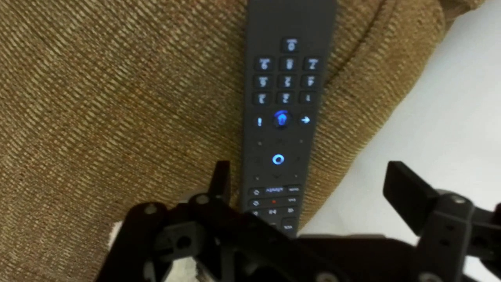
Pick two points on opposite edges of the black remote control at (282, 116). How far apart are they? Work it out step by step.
Actual span: about 4.4 cm
Endpoints: (243, 115), (316, 118)
Span in the image = sqrt((316 - 243)^2 + (118 - 115)^2) = 73 px
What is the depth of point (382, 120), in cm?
21.2
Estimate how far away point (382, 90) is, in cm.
19.8
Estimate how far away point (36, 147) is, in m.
0.19
